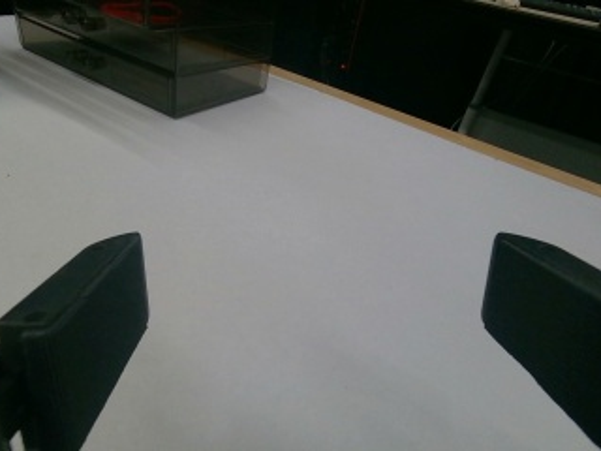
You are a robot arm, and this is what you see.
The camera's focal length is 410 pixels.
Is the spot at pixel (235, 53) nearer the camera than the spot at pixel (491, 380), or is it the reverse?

That would be the spot at pixel (491, 380).

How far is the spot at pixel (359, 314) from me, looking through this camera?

Close to 7.8 in.

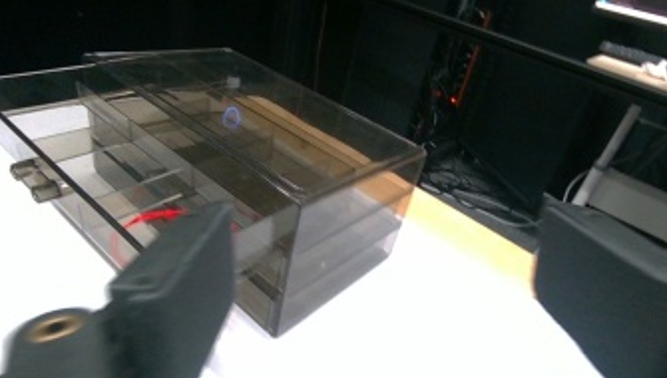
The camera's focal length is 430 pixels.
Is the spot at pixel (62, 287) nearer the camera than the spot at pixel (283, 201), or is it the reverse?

That would be the spot at pixel (283, 201).

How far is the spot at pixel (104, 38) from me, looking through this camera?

Close to 41.9 in.

